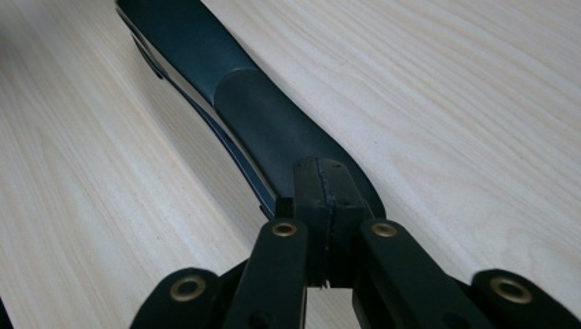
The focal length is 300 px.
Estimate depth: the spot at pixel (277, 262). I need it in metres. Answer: 0.062 metres
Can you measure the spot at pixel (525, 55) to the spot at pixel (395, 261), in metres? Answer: 0.224 metres
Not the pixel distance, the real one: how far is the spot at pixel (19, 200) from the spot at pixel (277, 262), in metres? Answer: 0.234 metres
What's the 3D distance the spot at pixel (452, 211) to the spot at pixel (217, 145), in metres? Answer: 0.155 metres
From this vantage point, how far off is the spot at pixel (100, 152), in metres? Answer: 0.212 metres
